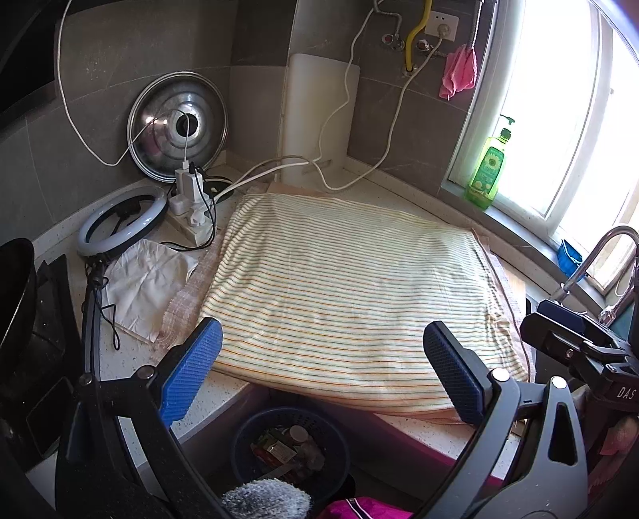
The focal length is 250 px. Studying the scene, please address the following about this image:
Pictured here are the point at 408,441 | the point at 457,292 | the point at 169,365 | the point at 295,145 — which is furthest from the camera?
the point at 295,145

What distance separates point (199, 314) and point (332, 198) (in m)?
0.441

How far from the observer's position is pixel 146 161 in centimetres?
49.2

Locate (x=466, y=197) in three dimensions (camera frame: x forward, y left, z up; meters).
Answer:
(0.640, -0.444, 0.171)

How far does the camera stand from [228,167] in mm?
750

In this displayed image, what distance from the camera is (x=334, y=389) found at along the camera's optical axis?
28.9cm

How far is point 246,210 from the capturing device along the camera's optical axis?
0.545 m

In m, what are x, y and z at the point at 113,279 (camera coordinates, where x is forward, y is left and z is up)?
(0.353, 0.402, -0.049)

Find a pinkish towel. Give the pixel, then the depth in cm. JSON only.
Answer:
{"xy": [187, 295], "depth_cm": 36.0}

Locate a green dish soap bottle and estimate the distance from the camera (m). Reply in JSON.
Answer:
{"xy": [487, 170], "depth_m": 0.554}

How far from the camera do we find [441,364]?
0.092 metres

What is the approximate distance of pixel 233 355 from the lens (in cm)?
29.8

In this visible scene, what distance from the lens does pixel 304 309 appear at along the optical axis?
1.269ft

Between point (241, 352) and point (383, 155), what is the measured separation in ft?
2.274

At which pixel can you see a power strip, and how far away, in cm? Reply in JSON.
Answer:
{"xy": [191, 215], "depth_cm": 44.8}

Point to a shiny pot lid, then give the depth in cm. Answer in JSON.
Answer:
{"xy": [177, 125], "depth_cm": 51.1}

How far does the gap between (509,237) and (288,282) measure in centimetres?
63.6

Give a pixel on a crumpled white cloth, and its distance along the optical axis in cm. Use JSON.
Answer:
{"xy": [144, 283], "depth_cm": 36.9}

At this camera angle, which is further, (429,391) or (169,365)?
(429,391)

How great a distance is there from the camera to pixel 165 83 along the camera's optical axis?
1.430ft

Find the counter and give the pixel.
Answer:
[119, 375]

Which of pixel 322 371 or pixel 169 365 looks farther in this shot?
pixel 322 371

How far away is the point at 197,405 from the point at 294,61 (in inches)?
26.40
